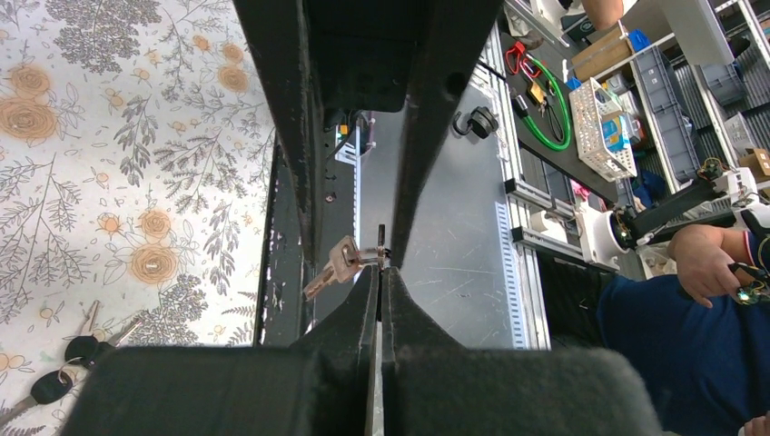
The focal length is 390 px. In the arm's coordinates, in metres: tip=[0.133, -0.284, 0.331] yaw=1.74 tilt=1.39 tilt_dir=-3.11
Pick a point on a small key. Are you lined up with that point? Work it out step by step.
Small key: at (52, 386)
Going straight down, the gripper lands at: (184, 360)
Error right in the image ≈ -0.093 m
Error up in the image ≈ -0.028 m
Image right, in the arm's axes = (cos(yaw), sin(yaw)) = (cos(1.74), sin(1.74)) = (-0.168, 0.986)
Image up, in the arm's axes = (-sin(yaw), cos(yaw)) = (-0.986, -0.168)
Move = error right × image right + error up × image up = -0.093 × (-0.168, 0.986) + (-0.028) × (-0.986, -0.168) = (0.043, -0.087) m
Goal = tip + move = (0.133, -0.284) + (0.043, -0.087) = (0.176, -0.371) m
Distance to move = √(0.043² + (-0.087)²) = 0.097 m
Lined up (within 0.02 m)? 0.097 ≥ 0.02, so no
